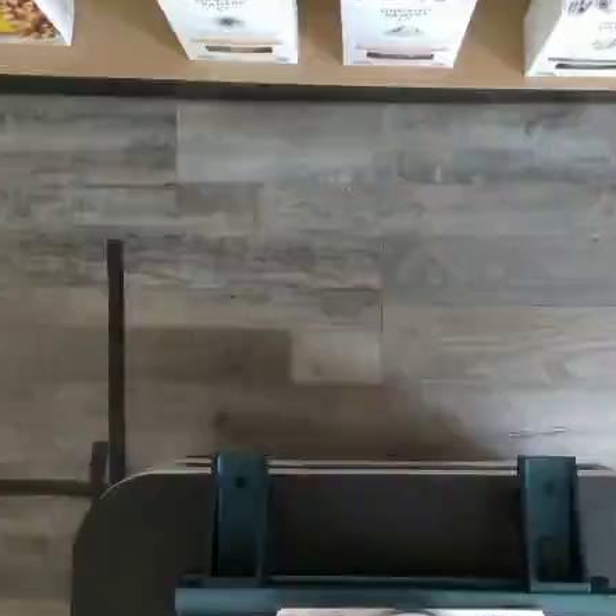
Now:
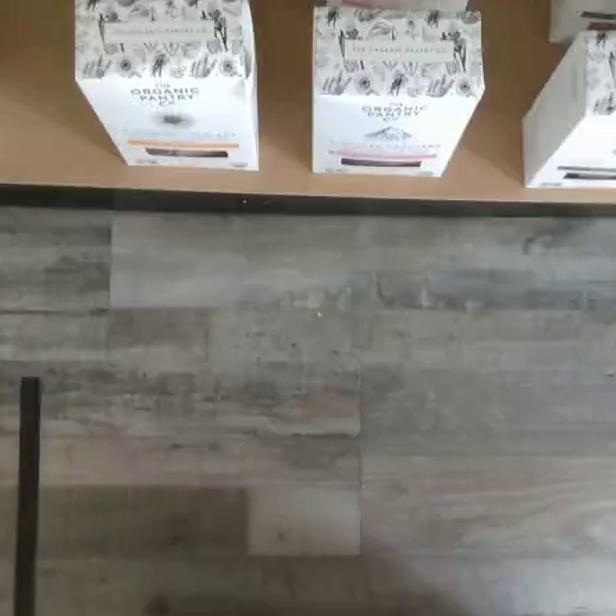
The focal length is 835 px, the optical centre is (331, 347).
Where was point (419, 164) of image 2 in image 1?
[432, 57]
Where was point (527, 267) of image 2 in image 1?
[528, 147]
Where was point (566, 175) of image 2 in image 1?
[557, 66]
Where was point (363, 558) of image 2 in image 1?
[383, 386]
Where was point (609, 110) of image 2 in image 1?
[581, 11]
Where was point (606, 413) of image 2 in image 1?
[589, 271]
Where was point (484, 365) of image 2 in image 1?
[487, 230]
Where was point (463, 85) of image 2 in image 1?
out of view
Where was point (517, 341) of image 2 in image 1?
[516, 210]
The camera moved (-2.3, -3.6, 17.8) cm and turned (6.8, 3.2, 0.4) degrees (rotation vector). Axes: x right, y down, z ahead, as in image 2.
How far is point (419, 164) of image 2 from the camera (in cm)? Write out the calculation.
In image 1: (432, 57)
Lens distortion: small
With the camera's turn undone = (432, 57) rotated by (-6.8, -3.2, -0.4) degrees = (381, 165)
Disparity in x = 381 - 419 = -38 px
Pixels from centre = 381 - 331 = 50 px
Depth = (focal length * move right - pixels from centre * move ahead) / disparity = (835 * (-2.3) - 50 * 17.8) / (-38) = (-1920.5 - 890) / (-38) = -2810.5 / (-38) = 74.0 cm
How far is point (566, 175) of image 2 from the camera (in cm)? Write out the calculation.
In image 1: (557, 66)
Lens distortion: small
With the camera's turn undone = (557, 66) rotated by (-6.8, -3.2, -0.4) degrees = (500, 174)
Disparity in x = 500 - 566 = -66 px
Pixels from centre = 500 - 331 = 169 px
Depth = (focal length * move right - pixels from centre * move ahead) / disparity = (835 * (-2.3) - 169 * 17.8) / (-66) = (-1920.5 - 3008.2) / (-66) = -4928.7 / (-66) = 74.7 cm
